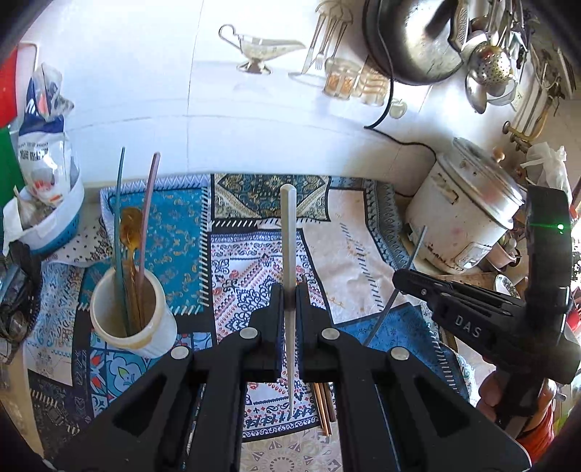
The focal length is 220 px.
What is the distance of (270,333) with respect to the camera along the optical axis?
0.080 meters

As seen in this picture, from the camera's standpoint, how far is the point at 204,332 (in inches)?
10.11

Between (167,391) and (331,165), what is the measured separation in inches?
17.95

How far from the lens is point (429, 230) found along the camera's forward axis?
1.384ft

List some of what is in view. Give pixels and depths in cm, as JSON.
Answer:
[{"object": "patterned cloth", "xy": [255, 276], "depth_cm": 33.4}, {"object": "white rice cooker", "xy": [460, 224], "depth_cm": 35.4}, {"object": "white chopstick", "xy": [289, 232], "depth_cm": 10.6}, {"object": "white cup", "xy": [128, 320], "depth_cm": 19.6}]

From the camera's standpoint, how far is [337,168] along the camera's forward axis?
450 mm

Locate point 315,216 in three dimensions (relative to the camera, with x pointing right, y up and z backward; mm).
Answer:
(51, 35, -465)

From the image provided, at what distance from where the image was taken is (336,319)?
31.7 centimetres

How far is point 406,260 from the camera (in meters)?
0.447

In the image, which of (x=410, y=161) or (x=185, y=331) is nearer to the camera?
(x=185, y=331)

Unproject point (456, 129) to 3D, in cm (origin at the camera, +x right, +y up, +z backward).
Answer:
(42.5, 26.9, -40.8)

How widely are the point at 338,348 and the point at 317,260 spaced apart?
320 millimetres

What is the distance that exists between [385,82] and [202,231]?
42.9 cm

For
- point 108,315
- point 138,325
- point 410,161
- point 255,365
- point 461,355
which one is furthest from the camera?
point 410,161

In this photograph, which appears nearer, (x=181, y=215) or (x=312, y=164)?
(x=181, y=215)

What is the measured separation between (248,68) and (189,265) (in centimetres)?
31.7

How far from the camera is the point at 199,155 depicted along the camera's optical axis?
0.360m

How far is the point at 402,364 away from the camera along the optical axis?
5.9 cm
